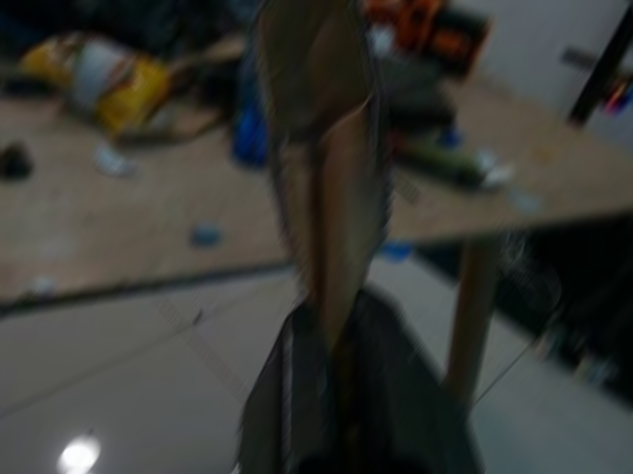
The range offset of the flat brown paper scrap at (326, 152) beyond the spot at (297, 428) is 3.9 cm.
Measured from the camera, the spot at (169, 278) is 30.6 cm away.
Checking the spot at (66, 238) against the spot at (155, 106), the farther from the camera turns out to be the spot at (155, 106).
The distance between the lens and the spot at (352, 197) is 10.3 cm.
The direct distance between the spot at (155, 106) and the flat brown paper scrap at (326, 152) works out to 36.5 cm.
